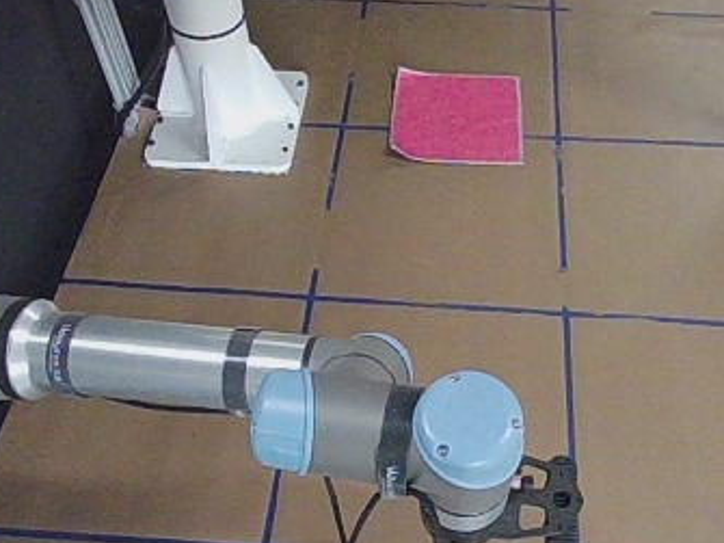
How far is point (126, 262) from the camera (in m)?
1.29
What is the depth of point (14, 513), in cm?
105.0
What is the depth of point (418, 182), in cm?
139.7
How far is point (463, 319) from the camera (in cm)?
123.1
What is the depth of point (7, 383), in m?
0.71
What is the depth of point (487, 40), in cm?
163.3
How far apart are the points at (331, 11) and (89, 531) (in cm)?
116.2
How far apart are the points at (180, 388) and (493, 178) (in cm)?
83.6
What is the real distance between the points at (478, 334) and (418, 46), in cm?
71.8
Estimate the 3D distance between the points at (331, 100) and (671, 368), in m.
0.81
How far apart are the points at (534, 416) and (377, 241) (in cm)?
40.2
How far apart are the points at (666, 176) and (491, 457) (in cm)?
102.9
